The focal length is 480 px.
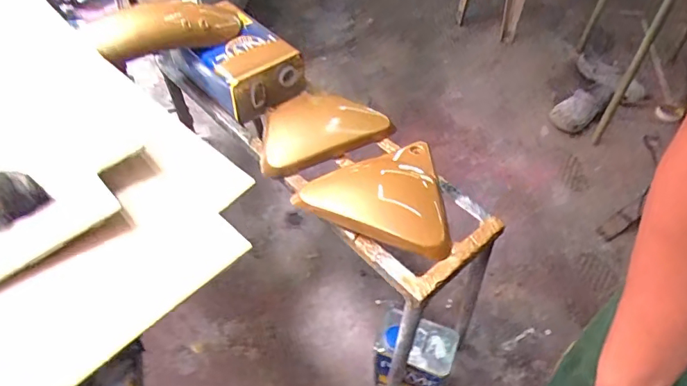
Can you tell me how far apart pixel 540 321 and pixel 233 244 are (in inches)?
39.48

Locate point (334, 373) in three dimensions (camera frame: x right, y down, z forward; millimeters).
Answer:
(-21, 447, 1183)

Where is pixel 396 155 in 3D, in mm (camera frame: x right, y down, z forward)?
(96, -67, 867)

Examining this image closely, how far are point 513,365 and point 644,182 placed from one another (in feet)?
2.483

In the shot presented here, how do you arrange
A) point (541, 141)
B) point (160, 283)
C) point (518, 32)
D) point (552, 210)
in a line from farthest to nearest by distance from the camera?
point (518, 32)
point (541, 141)
point (552, 210)
point (160, 283)

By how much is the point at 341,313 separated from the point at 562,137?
0.982 m

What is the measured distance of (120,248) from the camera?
531 mm

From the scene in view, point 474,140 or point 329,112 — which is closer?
point 329,112

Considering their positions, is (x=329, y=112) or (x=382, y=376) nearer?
(x=329, y=112)

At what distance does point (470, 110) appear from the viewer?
68.76 inches

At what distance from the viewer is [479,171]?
1.575 meters

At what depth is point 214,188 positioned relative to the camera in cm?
58.5

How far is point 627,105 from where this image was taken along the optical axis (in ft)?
5.494

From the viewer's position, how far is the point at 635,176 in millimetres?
1512

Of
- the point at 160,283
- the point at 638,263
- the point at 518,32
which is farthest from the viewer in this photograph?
the point at 518,32

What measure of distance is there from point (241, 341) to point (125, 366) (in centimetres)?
77.2

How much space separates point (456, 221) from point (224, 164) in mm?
899

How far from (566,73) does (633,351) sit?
1.720m

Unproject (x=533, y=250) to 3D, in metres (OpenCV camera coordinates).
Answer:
(0.554, 0.167, 1.396)

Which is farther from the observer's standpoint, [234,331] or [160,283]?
[234,331]

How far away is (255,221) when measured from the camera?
1461 millimetres

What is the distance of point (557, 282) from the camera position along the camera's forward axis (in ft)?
4.373

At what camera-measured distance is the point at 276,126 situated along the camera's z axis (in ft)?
2.919
